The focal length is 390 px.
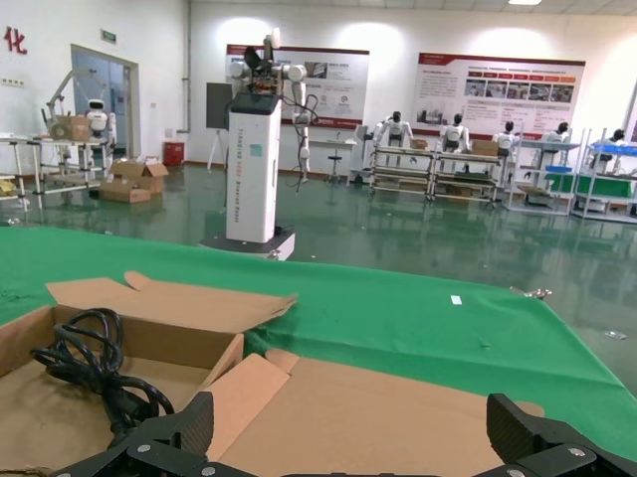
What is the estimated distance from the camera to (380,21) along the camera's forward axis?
6.343 m

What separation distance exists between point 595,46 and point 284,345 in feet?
24.975

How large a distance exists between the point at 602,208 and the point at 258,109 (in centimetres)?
555.9

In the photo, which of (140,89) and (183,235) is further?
(140,89)

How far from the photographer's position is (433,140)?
6.642 m

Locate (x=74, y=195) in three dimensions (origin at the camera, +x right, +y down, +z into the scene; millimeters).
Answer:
(-2980, -552, 4671)

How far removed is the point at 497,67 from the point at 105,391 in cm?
723.7

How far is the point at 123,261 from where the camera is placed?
76.9 cm

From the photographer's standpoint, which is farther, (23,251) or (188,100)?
(188,100)

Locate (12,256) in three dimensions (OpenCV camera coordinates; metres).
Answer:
(-0.587, 0.031, 0.734)

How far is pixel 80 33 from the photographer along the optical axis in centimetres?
517.8

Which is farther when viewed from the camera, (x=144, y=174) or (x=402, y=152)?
(x=402, y=152)

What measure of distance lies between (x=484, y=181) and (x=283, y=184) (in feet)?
10.360

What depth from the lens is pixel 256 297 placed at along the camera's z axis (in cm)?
65.0

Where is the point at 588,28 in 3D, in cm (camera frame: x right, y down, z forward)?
(411.6, -327.0, 592.1)

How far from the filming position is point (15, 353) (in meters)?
0.419

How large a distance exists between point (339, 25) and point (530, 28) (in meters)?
2.999

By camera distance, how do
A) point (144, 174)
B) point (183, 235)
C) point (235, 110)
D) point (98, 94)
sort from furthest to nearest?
point (98, 94) → point (144, 174) → point (183, 235) → point (235, 110)

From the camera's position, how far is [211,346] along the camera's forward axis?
1.468ft

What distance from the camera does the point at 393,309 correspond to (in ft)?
2.107

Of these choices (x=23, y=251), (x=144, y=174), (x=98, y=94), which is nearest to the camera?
(x=23, y=251)

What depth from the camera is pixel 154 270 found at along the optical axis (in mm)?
739

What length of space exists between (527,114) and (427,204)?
2.456 meters
